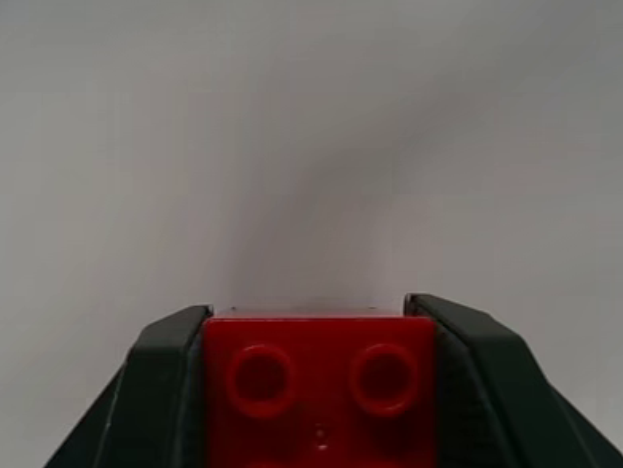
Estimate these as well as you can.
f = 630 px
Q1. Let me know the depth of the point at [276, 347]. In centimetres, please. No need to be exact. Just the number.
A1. 8

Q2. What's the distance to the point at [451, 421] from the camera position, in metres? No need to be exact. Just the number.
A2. 0.08

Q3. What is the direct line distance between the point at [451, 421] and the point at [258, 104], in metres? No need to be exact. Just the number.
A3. 0.08

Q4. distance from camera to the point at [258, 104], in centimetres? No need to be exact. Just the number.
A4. 14

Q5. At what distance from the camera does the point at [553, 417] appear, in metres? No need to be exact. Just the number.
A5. 0.06

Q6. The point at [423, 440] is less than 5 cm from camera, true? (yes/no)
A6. no

